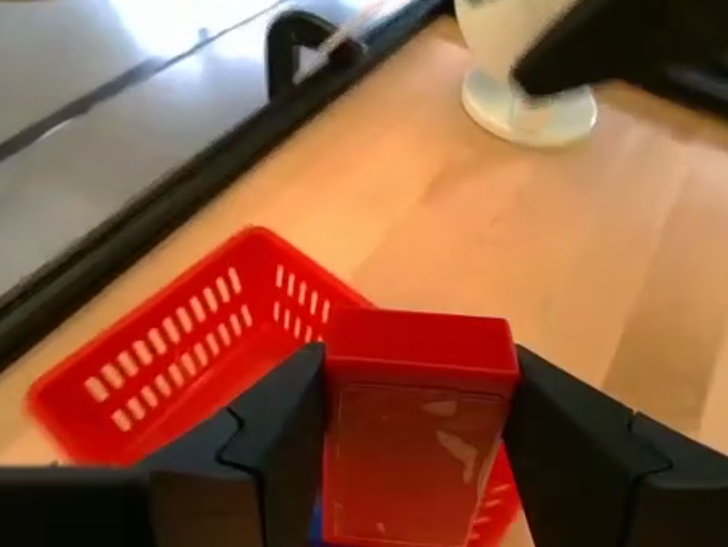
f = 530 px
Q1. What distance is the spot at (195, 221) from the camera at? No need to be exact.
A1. 31 centimetres

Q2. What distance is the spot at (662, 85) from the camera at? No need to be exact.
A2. 43 centimetres

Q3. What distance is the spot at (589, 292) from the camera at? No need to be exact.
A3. 30 centimetres

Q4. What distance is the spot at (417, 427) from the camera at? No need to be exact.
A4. 10 centimetres

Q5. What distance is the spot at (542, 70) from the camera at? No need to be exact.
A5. 12 centimetres

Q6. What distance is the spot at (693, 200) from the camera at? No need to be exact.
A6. 36 centimetres

